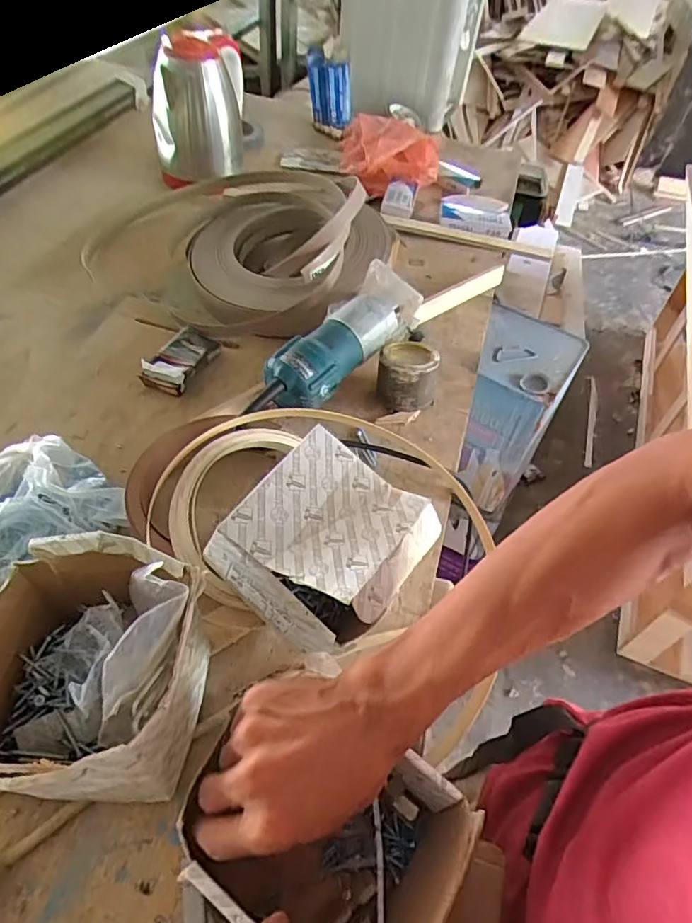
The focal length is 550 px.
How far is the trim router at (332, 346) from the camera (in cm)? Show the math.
Opposite edges: (244, 413), (394, 273)
Actual size ≈ 24.4 cm
Size in pixels = √((394 - 244)² + (413 - 273)²) = 205 px
Distance = focal length · actual size / size in pixels = 550 · 24.4 / 205 = 65.5 cm
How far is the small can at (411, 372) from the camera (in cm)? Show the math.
Opposite edges: (407, 341), (407, 412)
Actual size ≈ 9.0 cm
Size in pixels = 412 - 341 = 71 px
Distance = focal length · actual size / size in pixels = 550 · 9.0 / 71 = 69.7 cm
